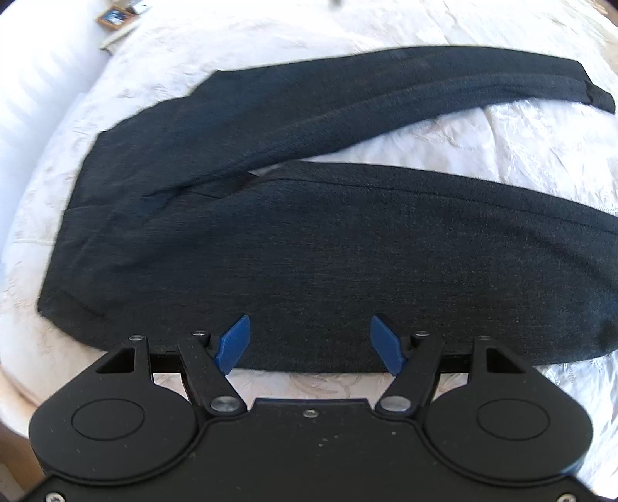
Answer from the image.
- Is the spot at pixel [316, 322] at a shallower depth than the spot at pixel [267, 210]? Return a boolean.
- True
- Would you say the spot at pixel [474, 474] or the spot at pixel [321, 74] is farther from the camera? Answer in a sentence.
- It's the spot at pixel [321, 74].
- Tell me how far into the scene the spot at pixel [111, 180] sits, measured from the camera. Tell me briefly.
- About 27.6 centimeters from the camera.
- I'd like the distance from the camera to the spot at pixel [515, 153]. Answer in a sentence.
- The depth is 18.8 centimeters.
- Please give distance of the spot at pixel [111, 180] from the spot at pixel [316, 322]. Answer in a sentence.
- I'd say 29.4 centimeters.
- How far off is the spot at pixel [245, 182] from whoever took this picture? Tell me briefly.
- 22.9 centimeters, roughly.
